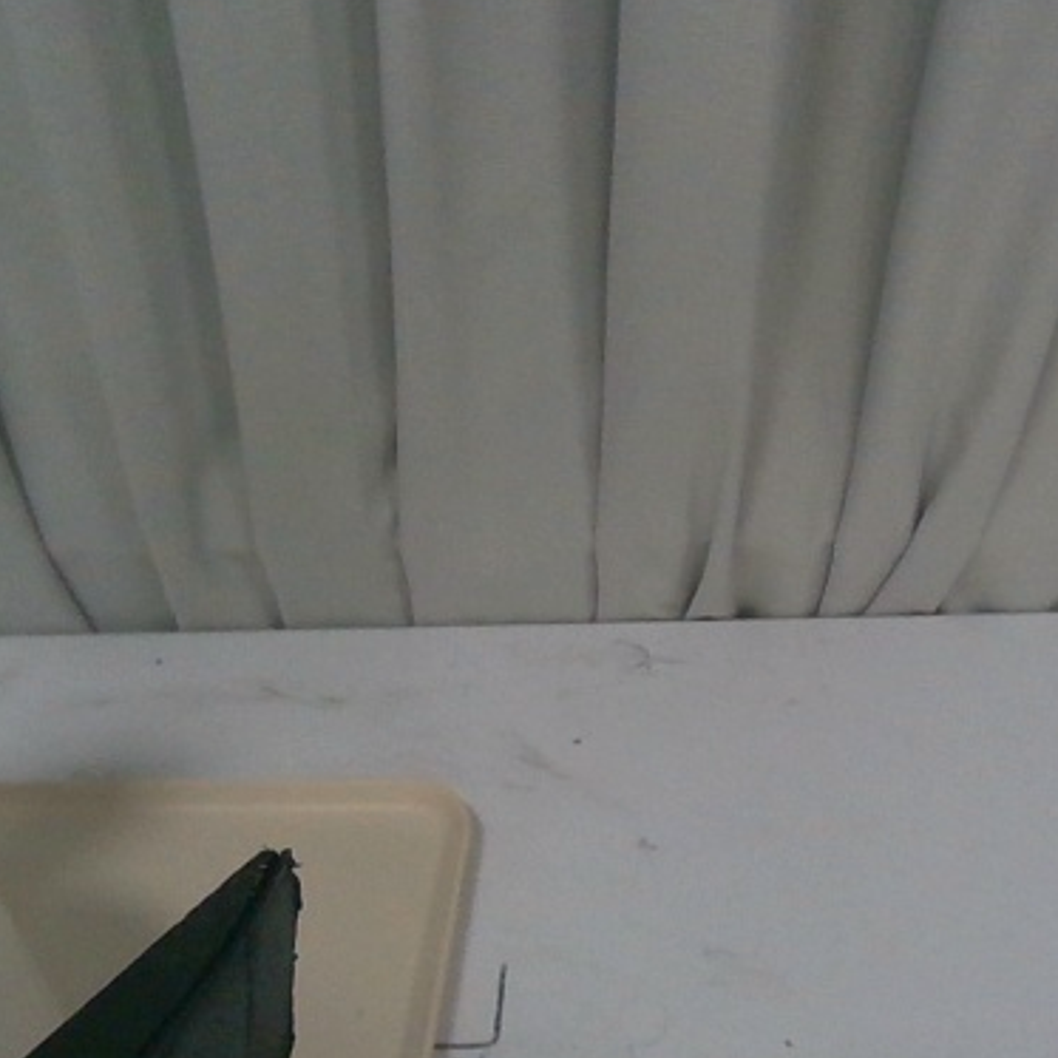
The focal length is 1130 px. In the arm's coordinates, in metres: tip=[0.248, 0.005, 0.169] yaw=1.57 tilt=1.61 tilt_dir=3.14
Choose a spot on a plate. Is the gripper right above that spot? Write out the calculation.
Plate: pixel (350, 877)
Where the gripper would land: below the picture
Offset right in the picture ≈ -0.126 m
Offset up in the picture ≈ 0.282 m
Picture right, in the arm's axes = (cos(yaw), sin(yaw)) = (cos(1.57), sin(1.57)) = (0.001, 1.000)
Picture up, in the arm's axes = (-sin(yaw), cos(yaw)) = (-1.000, 0.001)
Move = offset right × picture right + offset up × picture up = -0.126 × (0.001, 1.000) + 0.282 × (-1.000, 0.001) = (-0.282, -0.126) m
New position = tip + move = (0.248, 0.005) + (-0.282, -0.126) = (-0.034, -0.121) m
Length of the move = √((-0.282)² + (-0.126)²) = 0.309 m
Lined up (within 0.02 m)? 0.309 ≥ 0.02, so no
